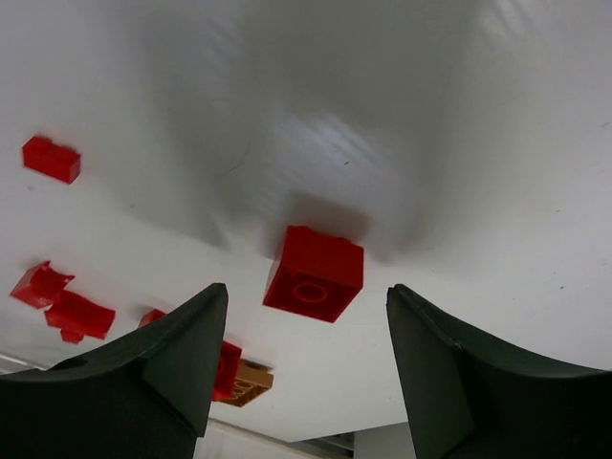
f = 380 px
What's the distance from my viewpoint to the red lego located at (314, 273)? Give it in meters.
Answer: 0.134 metres
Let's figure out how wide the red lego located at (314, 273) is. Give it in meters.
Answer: 0.032 metres
